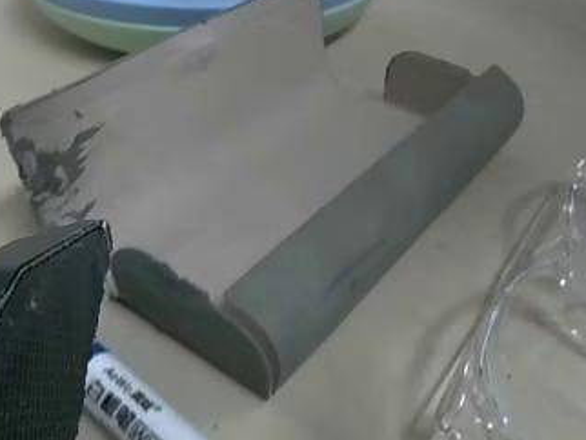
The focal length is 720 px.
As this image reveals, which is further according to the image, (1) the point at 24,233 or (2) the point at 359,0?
(2) the point at 359,0

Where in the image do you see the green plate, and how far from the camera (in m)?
(104, 24), 0.299 m

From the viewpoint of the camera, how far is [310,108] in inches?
10.89

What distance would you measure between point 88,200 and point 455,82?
5.28 inches

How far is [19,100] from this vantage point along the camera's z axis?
291 millimetres

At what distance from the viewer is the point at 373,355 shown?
7.35 inches

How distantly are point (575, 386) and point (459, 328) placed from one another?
0.032 meters

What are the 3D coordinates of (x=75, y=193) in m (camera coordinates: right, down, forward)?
(-0.061, -0.008, 0.204)

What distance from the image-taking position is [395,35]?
341 mm

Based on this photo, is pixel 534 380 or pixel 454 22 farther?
pixel 454 22

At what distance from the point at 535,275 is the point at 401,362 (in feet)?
0.179

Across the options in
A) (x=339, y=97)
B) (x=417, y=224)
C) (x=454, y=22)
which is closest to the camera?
(x=417, y=224)

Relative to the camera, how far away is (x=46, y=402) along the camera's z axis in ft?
0.258

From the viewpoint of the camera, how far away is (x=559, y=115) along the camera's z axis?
284mm

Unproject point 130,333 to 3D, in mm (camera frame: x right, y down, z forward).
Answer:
(-42, 30, 191)

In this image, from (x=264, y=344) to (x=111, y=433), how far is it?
0.043 meters

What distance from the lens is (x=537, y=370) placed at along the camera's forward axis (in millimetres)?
183

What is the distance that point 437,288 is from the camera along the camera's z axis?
0.678ft
